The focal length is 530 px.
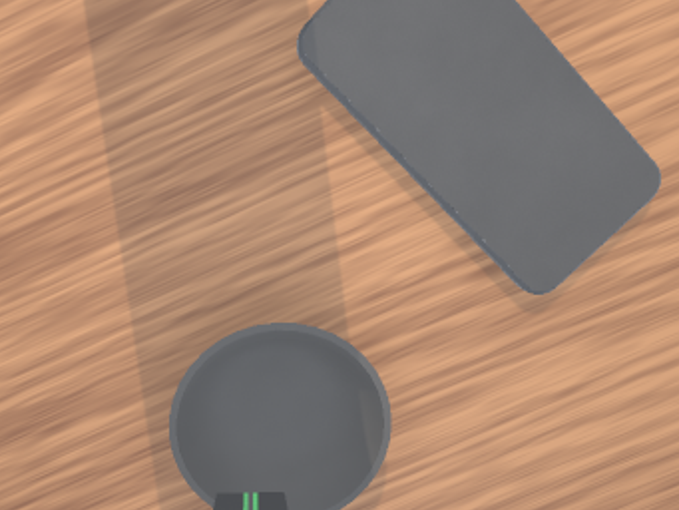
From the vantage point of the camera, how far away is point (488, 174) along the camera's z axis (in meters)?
0.22

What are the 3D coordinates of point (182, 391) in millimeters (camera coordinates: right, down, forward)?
(-62, 53, 199)

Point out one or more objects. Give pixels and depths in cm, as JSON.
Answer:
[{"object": "bowl", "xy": [281, 419], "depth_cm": 22.8}, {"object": "phone", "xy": [476, 104], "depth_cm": 21.0}]

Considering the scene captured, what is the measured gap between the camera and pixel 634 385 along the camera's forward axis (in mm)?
257

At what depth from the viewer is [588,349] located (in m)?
0.25

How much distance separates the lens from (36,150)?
0.19 m

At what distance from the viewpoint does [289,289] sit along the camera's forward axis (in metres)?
0.22

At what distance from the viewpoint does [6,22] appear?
0.595ft

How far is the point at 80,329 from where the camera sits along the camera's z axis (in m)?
0.21

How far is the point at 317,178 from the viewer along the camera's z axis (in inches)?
8.40
